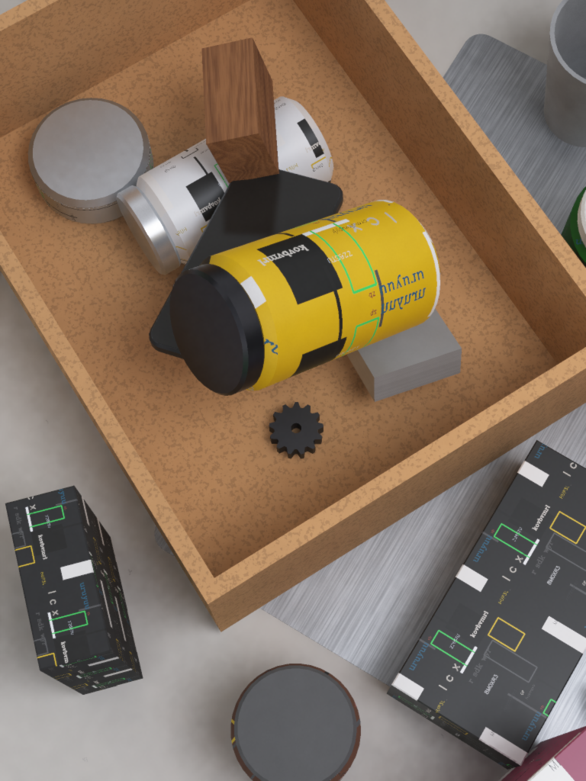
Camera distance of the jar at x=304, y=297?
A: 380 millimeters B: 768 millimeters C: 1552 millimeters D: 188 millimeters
B
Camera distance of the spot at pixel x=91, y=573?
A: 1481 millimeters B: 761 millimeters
B
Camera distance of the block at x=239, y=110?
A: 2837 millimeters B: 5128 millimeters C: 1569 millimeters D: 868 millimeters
D
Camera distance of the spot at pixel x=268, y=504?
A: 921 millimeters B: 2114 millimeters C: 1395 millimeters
A
